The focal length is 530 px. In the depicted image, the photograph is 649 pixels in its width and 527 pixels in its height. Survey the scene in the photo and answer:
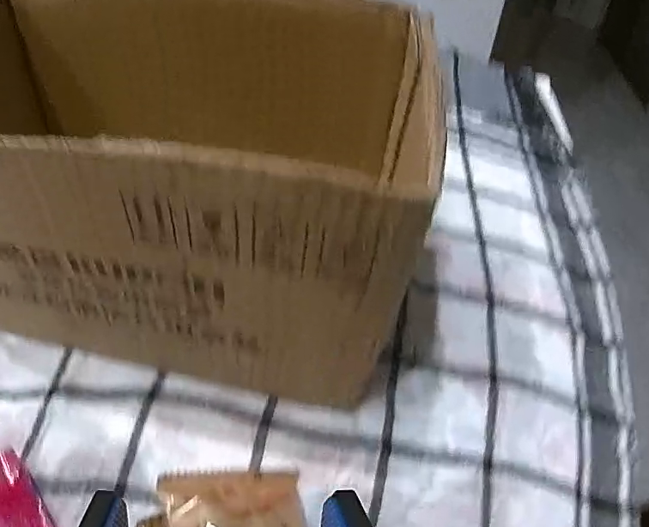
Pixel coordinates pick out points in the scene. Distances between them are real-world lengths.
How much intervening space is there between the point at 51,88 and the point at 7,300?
0.483 ft

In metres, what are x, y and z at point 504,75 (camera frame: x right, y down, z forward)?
(0.201, -0.209, 0.532)

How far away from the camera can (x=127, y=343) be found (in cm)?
24.0

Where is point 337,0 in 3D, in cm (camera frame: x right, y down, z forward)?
(1.2, -13.0, 23.9)

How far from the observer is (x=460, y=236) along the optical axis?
35.2cm

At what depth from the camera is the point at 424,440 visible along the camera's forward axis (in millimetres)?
254

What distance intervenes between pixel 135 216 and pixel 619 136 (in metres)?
2.345

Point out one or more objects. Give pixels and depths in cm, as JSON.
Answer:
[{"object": "open cardboard box", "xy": [183, 217], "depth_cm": 16.2}]

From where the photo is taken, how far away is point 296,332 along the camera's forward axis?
0.204m

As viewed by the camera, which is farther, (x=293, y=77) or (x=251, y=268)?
(x=293, y=77)

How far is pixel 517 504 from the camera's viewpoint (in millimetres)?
237

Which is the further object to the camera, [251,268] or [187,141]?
[187,141]

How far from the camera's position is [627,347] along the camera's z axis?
127.7cm

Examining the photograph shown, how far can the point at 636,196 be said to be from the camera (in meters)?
1.732

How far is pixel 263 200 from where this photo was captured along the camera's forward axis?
0.152 metres

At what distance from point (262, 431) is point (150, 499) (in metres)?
0.064

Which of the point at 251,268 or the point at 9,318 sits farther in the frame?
the point at 9,318

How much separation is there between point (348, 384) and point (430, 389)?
65 mm
